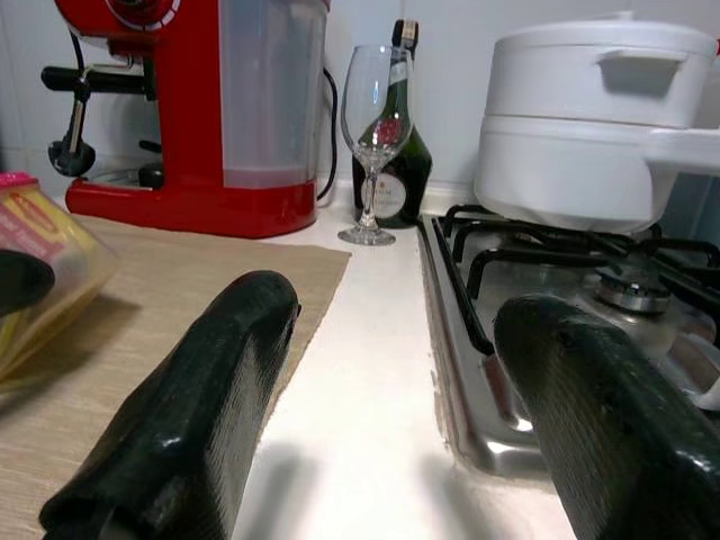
The depth at pixel (492, 156) is 461 mm.
When pixel (21, 302) and pixel (591, 260) are compared by distance to the camera, the closer is pixel (21, 302).
Depth-wise, pixel (141, 59) exceeds pixel (89, 426) by 295 mm.
From the lens, pixel (325, 253) is about 450 mm away.
